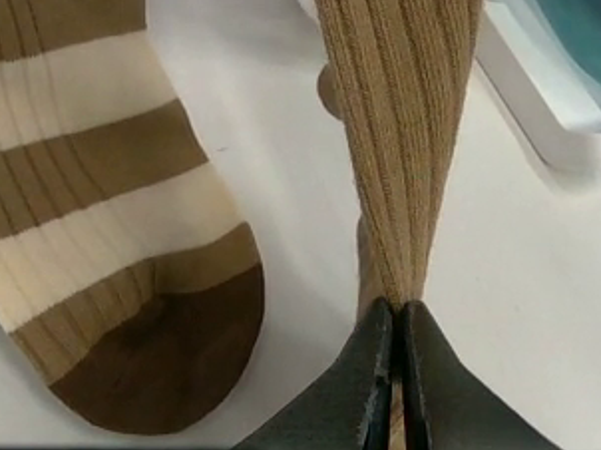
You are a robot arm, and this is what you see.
Distance, the spot at pixel (375, 176) to the spot at pixel (518, 227) (cm)?
~18.9 cm.
Distance, the spot at pixel (367, 393) to the spot at pixel (285, 399) (cm)?
~13.8 cm.
Distance, the spot at pixel (532, 441) to the spot at pixel (448, 14) (cm)?
~6.6 cm.
depth from camera for the spot at pixel (518, 227)
I need it in cm.
~29.8 cm.
What depth does the camera see the spot at pixel (448, 14) at (cm)?
~11.8 cm.
What's the depth of the spot at pixel (532, 441) in this frame (cm)?
~8.3 cm.
Can you tell how far the spot at pixel (285, 399) is from the camera (cm)?
~23.2 cm.
